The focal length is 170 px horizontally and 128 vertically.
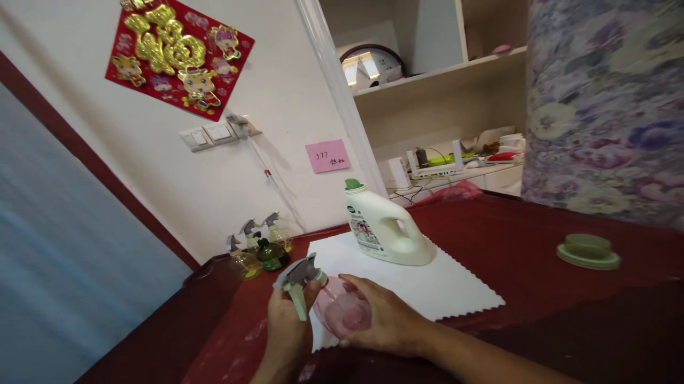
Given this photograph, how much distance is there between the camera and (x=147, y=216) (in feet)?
2.212

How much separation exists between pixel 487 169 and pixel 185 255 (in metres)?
1.413

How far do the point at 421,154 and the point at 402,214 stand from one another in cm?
73.2

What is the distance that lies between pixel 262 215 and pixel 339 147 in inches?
17.82

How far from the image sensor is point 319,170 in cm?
63.0

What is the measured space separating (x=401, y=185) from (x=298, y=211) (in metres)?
0.457

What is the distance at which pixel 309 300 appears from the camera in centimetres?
22.8

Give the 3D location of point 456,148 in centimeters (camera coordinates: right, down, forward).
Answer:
(48.5, -22.8, 67.8)

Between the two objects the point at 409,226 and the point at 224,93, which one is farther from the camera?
the point at 224,93

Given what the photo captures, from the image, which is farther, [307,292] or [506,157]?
[506,157]

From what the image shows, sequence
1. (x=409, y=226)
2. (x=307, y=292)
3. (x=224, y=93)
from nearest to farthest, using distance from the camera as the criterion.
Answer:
(x=307, y=292), (x=409, y=226), (x=224, y=93)

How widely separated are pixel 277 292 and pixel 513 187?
104.4 centimetres

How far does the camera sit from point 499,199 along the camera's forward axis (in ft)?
2.007

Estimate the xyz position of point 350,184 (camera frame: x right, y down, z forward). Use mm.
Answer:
(34, -23, 408)

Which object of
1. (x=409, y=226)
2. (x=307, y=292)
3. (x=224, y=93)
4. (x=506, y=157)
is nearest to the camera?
(x=307, y=292)

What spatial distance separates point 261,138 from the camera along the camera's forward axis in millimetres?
581

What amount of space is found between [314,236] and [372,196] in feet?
1.340

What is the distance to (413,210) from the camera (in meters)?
0.664

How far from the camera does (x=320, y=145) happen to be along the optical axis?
60.2cm

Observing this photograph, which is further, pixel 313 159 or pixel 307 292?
pixel 313 159

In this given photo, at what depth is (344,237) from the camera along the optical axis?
60.2 cm

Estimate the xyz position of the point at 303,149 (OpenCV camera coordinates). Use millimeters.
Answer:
(-118, -202, 605)

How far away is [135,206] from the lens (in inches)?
26.32
